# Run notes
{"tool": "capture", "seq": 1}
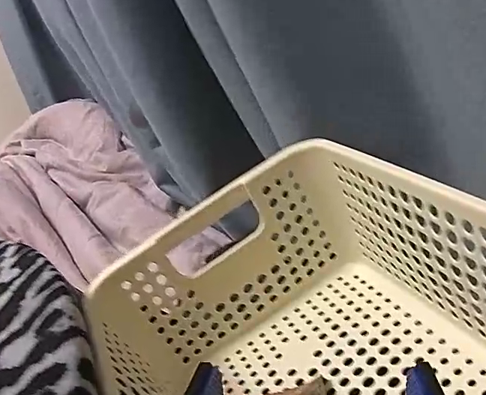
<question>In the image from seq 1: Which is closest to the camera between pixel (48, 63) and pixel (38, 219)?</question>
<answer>Pixel (38, 219).</answer>
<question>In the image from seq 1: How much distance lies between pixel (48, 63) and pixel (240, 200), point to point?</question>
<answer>About 112.1 centimetres.</answer>
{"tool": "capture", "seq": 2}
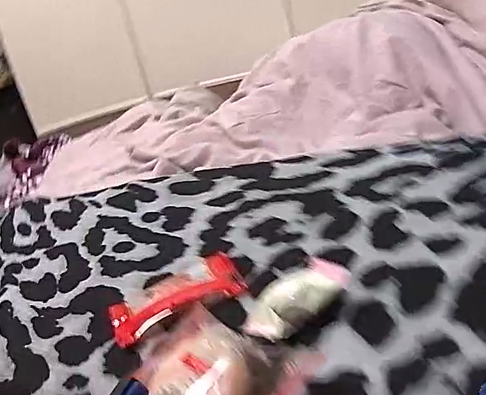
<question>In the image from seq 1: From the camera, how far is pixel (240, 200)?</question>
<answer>About 31.8 centimetres.</answer>
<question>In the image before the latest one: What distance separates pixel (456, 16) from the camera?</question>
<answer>About 19.6 centimetres.</answer>
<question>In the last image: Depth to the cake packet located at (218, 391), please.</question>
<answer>About 14.8 centimetres.</answer>
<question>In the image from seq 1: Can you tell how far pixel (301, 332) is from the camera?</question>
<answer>About 31.8 centimetres.</answer>
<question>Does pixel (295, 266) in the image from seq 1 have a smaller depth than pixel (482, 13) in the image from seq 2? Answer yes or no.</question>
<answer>Yes.</answer>
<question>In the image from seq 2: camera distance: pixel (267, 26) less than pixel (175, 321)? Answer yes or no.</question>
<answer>No.</answer>
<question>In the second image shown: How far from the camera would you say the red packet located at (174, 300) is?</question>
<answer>About 21.8 centimetres.</answer>
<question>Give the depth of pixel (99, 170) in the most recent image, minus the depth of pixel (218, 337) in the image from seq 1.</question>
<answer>53.0 centimetres.</answer>
